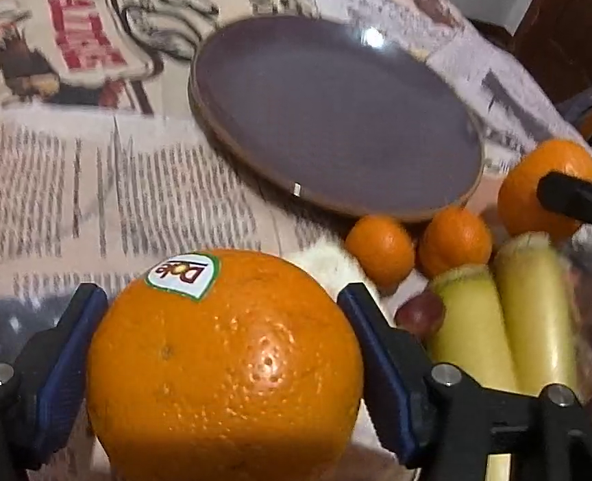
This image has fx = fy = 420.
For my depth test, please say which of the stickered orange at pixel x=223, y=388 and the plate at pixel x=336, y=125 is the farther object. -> The plate
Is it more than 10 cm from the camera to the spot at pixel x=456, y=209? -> Yes
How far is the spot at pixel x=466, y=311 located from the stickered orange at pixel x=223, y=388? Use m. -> 0.125 m
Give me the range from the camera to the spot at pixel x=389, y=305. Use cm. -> 18.8 cm
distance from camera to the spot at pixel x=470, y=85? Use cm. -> 33.9 cm
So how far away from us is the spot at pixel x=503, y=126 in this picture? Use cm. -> 31.8 cm
